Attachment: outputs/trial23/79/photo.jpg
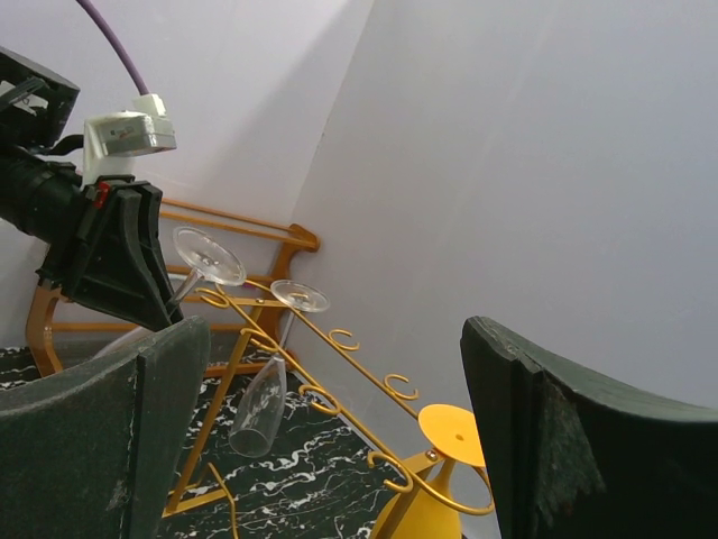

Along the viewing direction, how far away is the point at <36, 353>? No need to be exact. The z-distance from the camera to the point at <36, 353> is 70 cm.
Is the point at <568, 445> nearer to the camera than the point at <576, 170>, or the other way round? Of the point at <568, 445> and the point at <576, 170>, the one nearer the lens is the point at <568, 445>.
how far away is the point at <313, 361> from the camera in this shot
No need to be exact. The depth of the point at <313, 361> is 100 cm.
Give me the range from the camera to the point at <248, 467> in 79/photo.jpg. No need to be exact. The point at <248, 467> in 79/photo.jpg sits 69 cm from the camera.
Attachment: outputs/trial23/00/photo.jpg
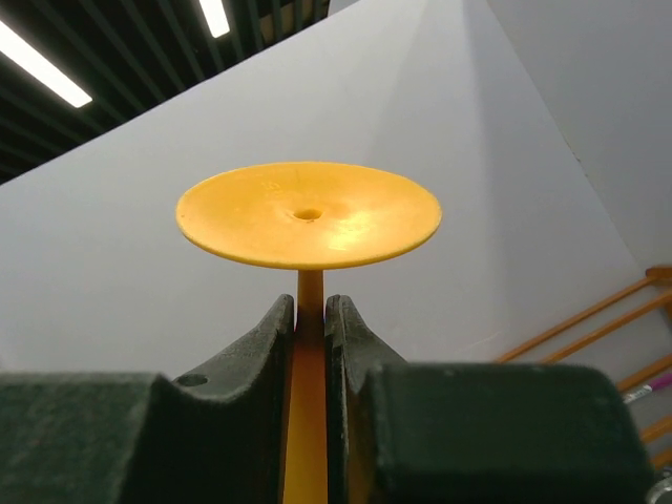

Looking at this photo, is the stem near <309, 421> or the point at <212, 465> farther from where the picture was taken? Given the stem near <309, 421> and the point at <212, 465>, the farther one from the lens is the stem near <309, 421>.
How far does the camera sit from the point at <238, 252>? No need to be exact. From the viewpoint of this photo, the point at <238, 252> is 10 cm away.
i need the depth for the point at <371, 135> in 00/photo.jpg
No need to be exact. As far as I can tell, the point at <371, 135> in 00/photo.jpg is 70 cm from the camera.
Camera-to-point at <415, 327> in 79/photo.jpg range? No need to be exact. The point at <415, 327> in 79/photo.jpg has a depth from the camera of 86 cm.
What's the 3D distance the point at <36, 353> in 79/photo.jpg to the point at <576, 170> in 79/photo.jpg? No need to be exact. Taking depth into account, the point at <36, 353> in 79/photo.jpg and the point at <576, 170> in 79/photo.jpg are 92 cm apart.
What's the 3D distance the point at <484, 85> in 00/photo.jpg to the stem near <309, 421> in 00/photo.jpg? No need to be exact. Straight-line distance, the point at <484, 85> in 00/photo.jpg to the stem near <309, 421> in 00/photo.jpg: 74 cm.
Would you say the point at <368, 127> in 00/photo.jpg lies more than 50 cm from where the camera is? Yes
